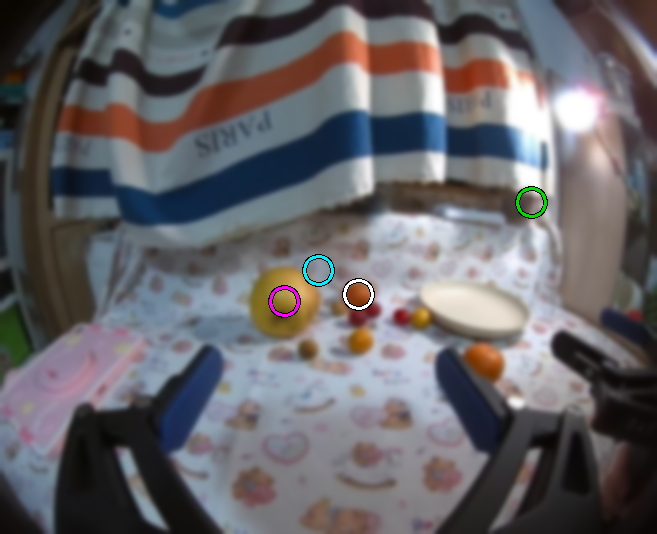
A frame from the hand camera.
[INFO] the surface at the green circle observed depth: 16.0 inches
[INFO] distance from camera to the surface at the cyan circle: 16.9 inches
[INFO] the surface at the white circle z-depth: 15.4 inches
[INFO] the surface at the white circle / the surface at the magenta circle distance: 5.7 inches
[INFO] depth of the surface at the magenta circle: 11.2 inches
